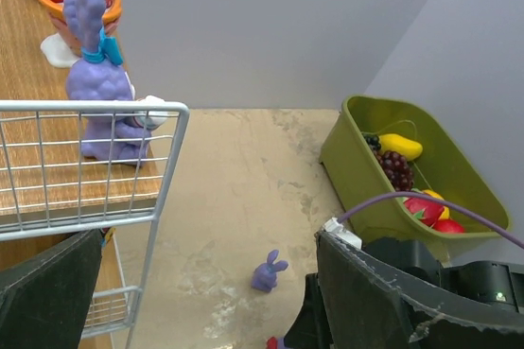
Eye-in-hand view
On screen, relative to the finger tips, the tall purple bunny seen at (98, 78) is higher.
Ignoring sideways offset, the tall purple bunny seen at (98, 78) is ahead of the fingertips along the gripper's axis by 0.06 m.
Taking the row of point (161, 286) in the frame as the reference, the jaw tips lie above it.
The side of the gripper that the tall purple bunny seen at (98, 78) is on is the left.
